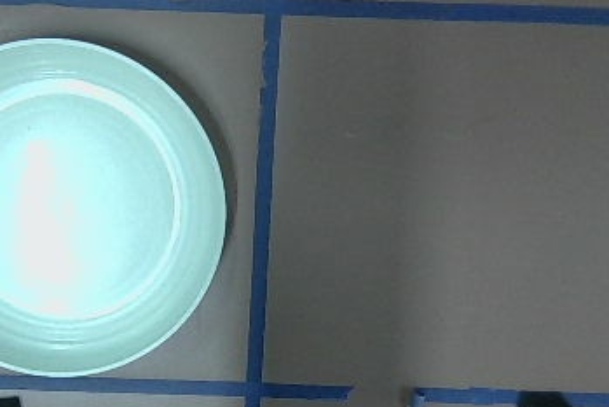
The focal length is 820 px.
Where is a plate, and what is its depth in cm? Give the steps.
Location: (53, 201)
Opposite edges: (54, 39), (54, 374)
Apparent span = 374 - 39 = 335 px
Actual span ≈ 19.9 cm
Distance from the camera = focal length * actual span / apparent span = 820 * 19.9 / 335 = 48.7 cm
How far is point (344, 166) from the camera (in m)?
0.489
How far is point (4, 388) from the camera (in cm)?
51.9
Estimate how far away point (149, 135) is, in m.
0.475
